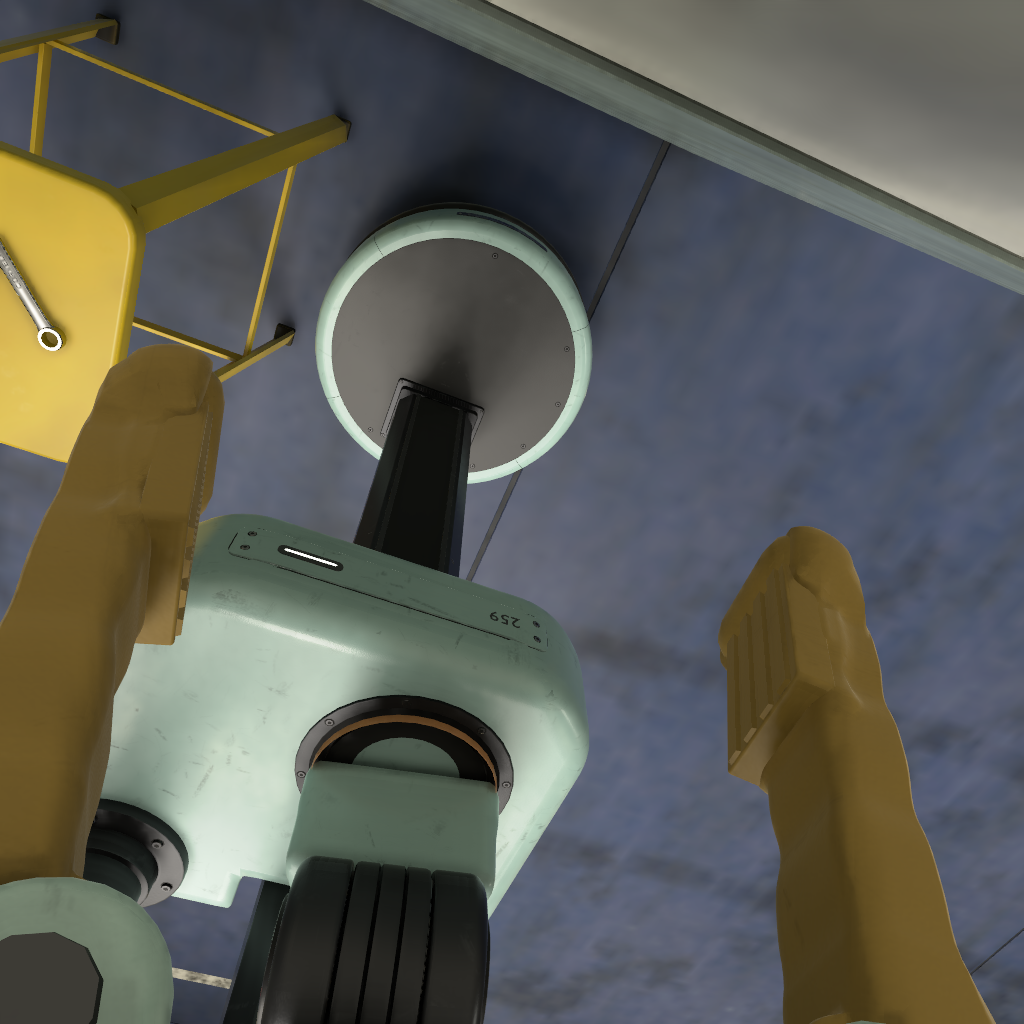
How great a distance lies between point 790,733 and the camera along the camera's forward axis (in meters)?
0.109

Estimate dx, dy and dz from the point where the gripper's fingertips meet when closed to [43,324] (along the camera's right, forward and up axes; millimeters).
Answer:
(-413, 557, 167)

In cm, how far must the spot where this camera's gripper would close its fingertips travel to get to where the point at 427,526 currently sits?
75.1

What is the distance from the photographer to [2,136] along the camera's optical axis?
1209mm

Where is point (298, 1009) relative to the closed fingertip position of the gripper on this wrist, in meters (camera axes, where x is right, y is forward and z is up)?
(-0.076, 0.151, -0.183)

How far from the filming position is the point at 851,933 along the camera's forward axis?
0.077m

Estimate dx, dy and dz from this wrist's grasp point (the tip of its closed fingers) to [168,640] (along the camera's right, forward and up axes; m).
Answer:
(-0.042, -0.034, -0.017)

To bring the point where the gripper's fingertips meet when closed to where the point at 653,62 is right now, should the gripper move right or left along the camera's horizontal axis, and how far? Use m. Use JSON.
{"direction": "right", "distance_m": 0.027}

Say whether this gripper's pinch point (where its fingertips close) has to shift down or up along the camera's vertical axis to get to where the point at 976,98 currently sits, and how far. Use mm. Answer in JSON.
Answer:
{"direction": "up", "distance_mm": 29}

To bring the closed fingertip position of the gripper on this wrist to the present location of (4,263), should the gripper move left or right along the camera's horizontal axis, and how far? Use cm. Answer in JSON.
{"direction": "left", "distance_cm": 43.1}

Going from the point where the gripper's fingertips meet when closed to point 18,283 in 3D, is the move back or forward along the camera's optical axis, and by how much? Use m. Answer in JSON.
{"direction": "forward", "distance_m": 0.540}

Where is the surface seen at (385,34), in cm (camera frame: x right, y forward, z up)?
(-18.6, 114.7, 70.2)

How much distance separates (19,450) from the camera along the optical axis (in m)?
1.470

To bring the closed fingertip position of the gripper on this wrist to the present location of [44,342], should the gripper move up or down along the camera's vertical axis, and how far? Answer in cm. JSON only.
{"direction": "up", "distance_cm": 15.2}

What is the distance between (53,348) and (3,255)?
0.083m

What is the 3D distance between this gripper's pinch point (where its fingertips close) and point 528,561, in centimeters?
147.1

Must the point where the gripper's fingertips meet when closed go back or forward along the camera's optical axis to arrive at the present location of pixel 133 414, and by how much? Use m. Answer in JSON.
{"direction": "back", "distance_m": 0.029}

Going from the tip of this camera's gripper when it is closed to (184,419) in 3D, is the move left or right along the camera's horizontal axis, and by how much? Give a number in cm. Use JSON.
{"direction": "left", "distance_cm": 4.3}
